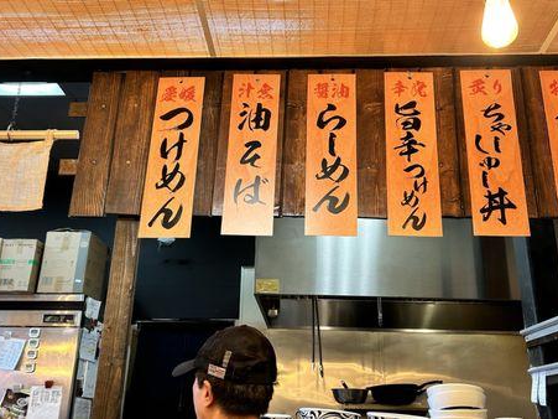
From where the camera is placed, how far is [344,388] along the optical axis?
547 centimetres

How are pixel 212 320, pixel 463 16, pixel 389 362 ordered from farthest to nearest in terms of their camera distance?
pixel 212 320 > pixel 389 362 > pixel 463 16

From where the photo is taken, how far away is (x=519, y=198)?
3323mm

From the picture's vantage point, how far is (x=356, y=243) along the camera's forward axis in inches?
210

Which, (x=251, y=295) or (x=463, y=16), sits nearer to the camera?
(x=463, y=16)

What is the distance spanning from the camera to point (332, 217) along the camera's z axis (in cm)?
329

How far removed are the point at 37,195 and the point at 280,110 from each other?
5.44 ft

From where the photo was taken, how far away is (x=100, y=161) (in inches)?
142

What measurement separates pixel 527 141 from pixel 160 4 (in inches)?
91.5

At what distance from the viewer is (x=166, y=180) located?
3.48m

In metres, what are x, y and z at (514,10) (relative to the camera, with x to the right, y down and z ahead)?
(1.31, -1.11, 3.22)

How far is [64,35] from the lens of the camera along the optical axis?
3.47 meters

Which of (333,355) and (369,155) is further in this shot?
(333,355)

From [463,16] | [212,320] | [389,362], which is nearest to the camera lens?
[463,16]

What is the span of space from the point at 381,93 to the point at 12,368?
4.58 m

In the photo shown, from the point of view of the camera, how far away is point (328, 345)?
632cm

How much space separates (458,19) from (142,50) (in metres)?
1.90

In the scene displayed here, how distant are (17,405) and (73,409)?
0.54 metres

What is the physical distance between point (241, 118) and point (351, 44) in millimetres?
809

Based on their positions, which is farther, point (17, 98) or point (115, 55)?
point (17, 98)

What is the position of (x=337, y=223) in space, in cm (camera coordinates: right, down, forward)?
(33, 8, 328)

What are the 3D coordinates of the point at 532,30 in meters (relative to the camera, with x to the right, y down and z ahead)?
(1.48, -1.04, 3.36)

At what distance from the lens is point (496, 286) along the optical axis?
511cm
